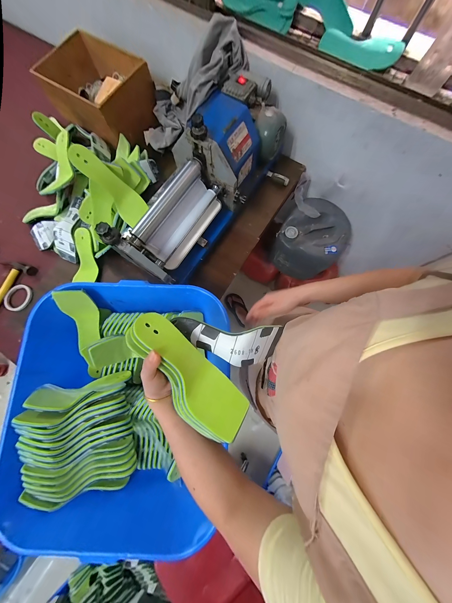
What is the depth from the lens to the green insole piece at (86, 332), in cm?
52.7
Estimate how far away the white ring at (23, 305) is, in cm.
68.3
